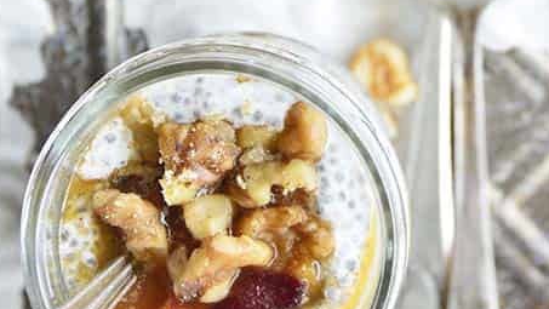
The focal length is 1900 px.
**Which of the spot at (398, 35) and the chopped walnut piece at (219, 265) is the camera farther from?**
The spot at (398, 35)

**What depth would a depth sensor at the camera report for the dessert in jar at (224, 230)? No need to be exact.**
359 mm

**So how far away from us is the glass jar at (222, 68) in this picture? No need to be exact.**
370 mm

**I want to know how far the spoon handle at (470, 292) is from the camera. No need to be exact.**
397 mm

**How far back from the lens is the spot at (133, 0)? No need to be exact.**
411 mm

